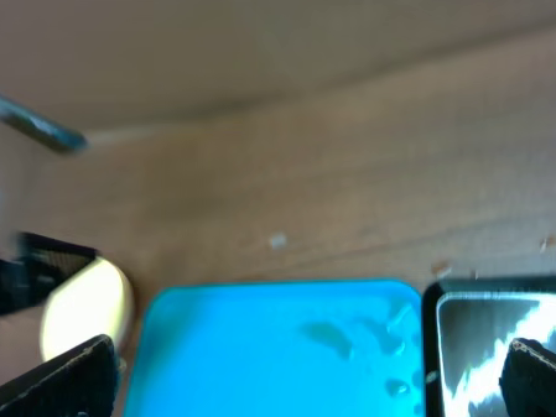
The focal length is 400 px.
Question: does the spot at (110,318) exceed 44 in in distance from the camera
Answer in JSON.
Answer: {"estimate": false}

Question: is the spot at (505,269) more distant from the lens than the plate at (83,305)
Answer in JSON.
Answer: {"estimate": false}

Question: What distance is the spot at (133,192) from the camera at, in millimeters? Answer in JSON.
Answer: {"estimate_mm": 795}

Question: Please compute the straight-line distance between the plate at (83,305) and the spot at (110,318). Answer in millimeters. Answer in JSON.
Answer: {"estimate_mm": 70}

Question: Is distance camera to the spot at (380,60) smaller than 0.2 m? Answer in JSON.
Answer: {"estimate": false}

